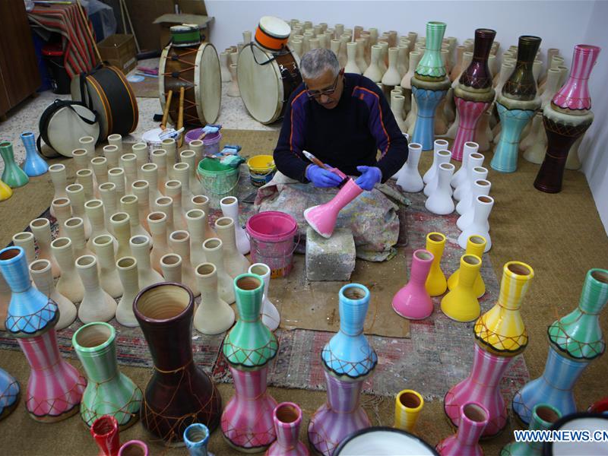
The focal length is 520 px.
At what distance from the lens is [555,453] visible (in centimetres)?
123

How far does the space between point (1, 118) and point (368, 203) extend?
3543mm

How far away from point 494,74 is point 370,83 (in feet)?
7.66

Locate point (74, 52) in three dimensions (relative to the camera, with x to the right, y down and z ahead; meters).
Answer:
(-2.20, -1.68, 4.93)

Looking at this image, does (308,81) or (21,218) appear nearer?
(308,81)

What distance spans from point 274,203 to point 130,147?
1.76 m

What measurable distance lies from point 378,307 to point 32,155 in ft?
8.63

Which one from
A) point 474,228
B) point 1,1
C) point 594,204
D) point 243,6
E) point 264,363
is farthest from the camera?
point 243,6

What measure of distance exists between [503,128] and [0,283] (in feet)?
10.6

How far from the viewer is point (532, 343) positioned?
7.18 feet

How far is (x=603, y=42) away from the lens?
12.7 feet

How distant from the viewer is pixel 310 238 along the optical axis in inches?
99.3

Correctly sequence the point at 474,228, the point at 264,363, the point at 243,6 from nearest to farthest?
the point at 264,363
the point at 474,228
the point at 243,6

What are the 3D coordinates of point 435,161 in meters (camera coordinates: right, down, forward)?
(0.81, -0.41, 3.23)

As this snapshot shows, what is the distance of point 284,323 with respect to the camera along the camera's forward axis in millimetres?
2268

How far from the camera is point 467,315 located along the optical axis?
2277 mm

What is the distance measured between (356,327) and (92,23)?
5314 mm

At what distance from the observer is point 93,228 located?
2444mm

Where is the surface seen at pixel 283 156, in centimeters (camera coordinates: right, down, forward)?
(-11, -37, 269)

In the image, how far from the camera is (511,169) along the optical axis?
3705 mm

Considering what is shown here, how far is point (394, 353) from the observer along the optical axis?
6.96 feet

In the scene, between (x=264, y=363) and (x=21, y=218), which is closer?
(x=264, y=363)

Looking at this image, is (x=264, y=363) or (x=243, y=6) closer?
(x=264, y=363)
